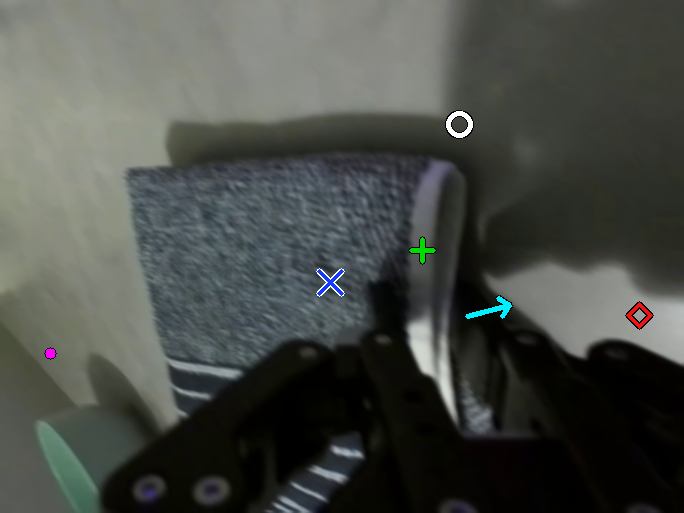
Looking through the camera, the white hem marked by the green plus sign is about 163 mm away.
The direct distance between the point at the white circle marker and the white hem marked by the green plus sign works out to 51 mm.
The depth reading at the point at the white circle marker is 182 mm.
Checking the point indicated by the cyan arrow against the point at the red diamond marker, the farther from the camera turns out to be the point indicated by the cyan arrow.
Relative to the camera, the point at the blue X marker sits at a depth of 192 mm.
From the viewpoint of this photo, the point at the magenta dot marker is 721 mm away.
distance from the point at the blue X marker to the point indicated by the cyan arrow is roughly 68 mm
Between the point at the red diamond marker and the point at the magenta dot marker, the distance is 756 mm.
